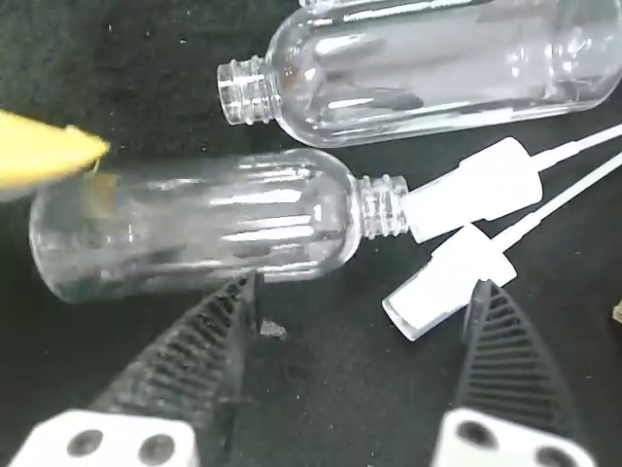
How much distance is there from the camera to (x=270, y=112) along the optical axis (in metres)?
0.133

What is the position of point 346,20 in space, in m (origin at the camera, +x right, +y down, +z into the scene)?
(0.012, -0.060, 0.129)

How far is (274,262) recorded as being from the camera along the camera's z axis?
0.143 metres

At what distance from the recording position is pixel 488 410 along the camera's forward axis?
0.262ft

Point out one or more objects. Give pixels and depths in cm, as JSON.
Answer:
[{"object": "black cloth", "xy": [118, 58], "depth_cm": 16.3}]

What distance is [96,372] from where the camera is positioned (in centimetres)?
17.6

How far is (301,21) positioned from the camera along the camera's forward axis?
12.9 cm

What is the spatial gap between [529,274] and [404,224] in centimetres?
5.1

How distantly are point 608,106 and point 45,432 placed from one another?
0.594 feet

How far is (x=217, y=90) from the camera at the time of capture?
16.1 centimetres

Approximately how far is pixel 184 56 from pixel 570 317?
16.7 centimetres

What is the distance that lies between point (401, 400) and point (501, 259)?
0.065 metres

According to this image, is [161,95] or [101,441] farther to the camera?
[161,95]

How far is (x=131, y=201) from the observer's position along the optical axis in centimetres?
13.7

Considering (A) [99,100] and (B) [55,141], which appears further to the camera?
(A) [99,100]

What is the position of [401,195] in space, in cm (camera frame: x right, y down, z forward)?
(3.1, -1.1, 14.4)

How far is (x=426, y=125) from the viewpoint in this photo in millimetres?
136

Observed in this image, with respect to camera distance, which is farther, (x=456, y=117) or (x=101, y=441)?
(x=456, y=117)
